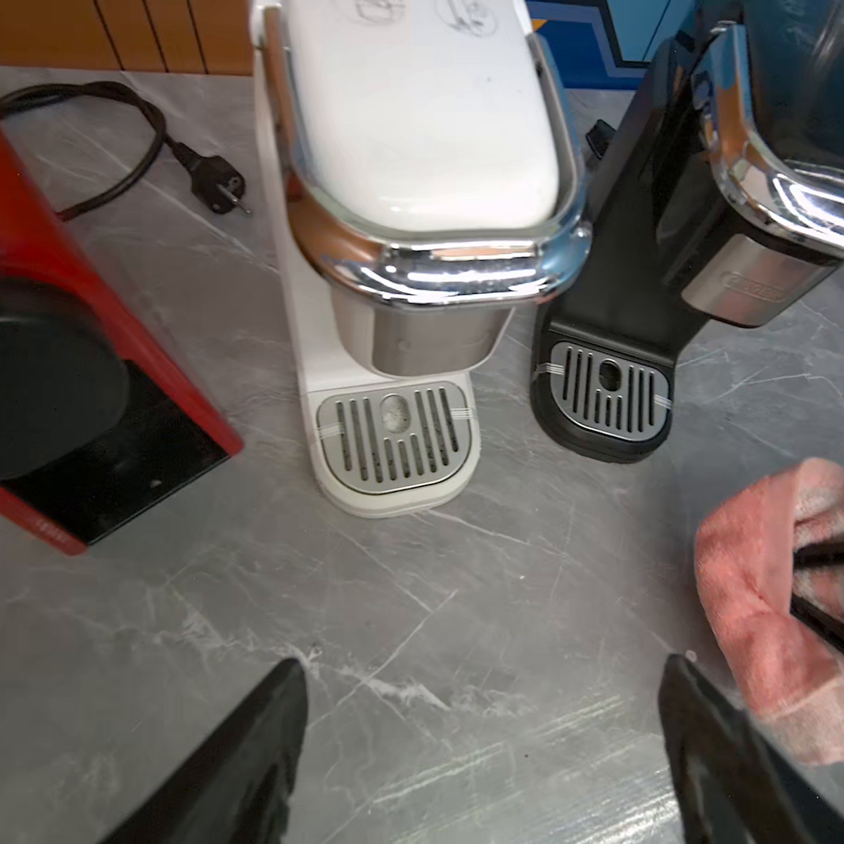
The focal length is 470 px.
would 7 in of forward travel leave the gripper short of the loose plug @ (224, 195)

yes

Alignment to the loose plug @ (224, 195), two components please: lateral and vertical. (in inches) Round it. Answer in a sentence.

Move 8 in left and 3 in up.

